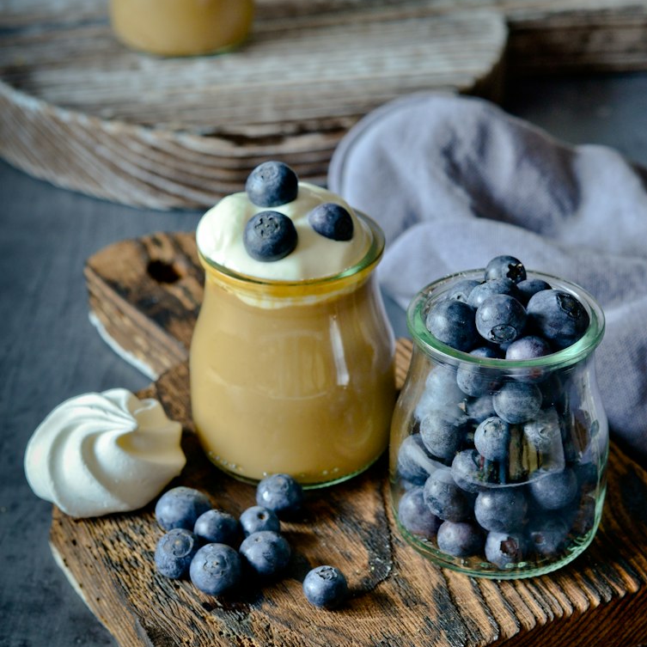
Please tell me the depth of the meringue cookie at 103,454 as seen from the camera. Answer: 645 mm.
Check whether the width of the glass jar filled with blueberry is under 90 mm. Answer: Yes.
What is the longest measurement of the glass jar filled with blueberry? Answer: 101 mm.
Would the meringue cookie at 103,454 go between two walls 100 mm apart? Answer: Yes.
